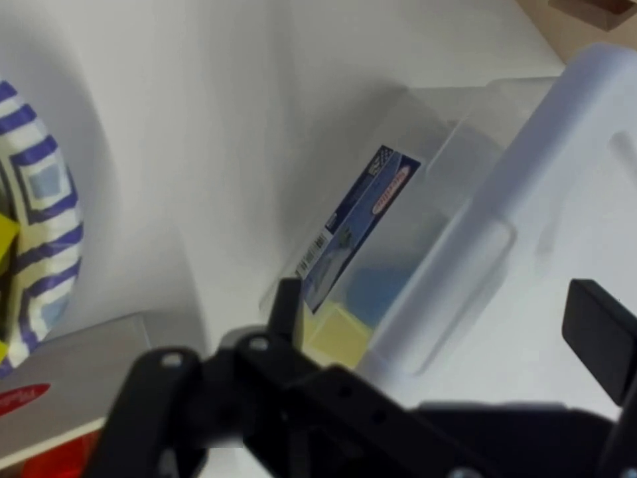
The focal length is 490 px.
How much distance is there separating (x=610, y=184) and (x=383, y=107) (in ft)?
0.388

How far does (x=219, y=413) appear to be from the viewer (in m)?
0.113

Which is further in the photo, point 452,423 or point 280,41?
point 280,41

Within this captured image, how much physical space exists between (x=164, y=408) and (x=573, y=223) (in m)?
0.158

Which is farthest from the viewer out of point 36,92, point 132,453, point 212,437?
point 36,92

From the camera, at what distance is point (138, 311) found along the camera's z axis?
0.798 ft

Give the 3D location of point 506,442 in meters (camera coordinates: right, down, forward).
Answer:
(0.034, 0.037, 0.086)

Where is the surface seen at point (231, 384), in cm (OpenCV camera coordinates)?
(-2.0, 3.3, 11.3)

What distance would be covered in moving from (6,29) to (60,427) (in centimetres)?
14.8

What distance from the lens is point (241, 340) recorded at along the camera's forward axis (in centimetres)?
11.7

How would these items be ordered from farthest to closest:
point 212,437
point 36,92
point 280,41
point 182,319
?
point 182,319, point 280,41, point 36,92, point 212,437

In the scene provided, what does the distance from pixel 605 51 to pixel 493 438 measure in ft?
0.470

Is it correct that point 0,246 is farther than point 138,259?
No

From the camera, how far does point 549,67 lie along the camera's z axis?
29.7 centimetres

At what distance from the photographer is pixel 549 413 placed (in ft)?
0.309

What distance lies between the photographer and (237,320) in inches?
10.63

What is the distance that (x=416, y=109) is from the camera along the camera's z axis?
25.7 cm

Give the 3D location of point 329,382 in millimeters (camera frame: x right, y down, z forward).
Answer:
(2, 28, 94)

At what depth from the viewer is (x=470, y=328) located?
17.8cm

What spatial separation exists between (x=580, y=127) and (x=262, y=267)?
0.166 m

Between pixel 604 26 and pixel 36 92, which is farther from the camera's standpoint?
pixel 604 26

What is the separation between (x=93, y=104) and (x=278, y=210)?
96 millimetres

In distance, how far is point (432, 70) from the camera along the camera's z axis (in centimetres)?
26.1
